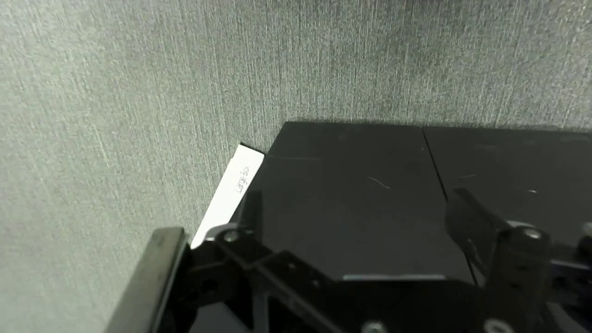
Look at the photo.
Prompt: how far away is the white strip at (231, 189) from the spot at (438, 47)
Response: approximately 643 mm

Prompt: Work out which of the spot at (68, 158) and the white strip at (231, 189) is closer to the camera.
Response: the white strip at (231, 189)

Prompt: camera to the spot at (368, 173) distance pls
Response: approximately 583 mm

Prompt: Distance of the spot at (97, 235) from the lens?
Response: approximately 1326 mm

